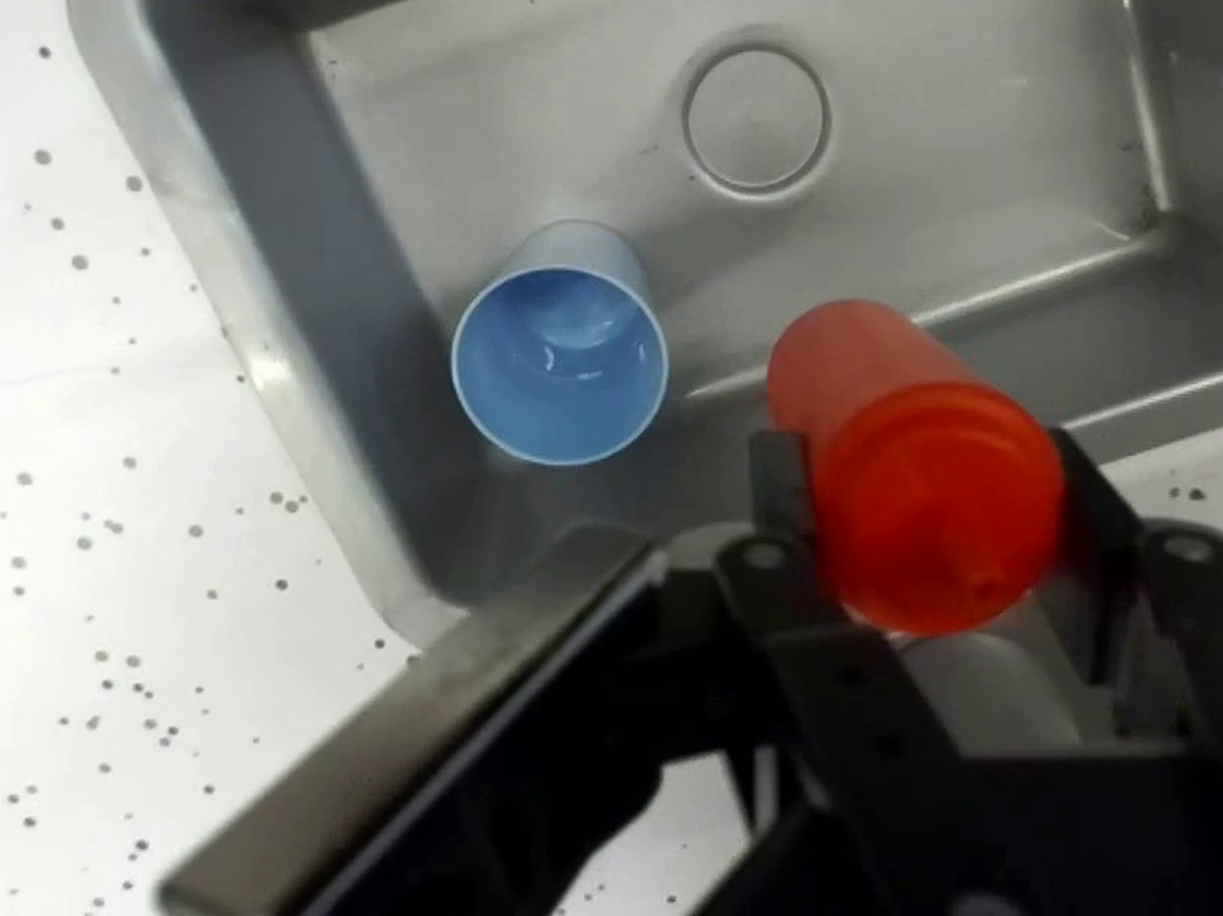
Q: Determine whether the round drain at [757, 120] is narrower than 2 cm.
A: no
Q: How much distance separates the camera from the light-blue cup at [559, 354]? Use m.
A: 0.287 m
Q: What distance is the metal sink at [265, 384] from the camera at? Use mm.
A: 240 mm
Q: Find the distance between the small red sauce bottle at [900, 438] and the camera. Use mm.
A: 142 mm
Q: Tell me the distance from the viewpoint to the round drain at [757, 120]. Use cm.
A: 29.6 cm
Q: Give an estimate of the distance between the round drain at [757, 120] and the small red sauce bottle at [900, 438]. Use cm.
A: 17.3 cm
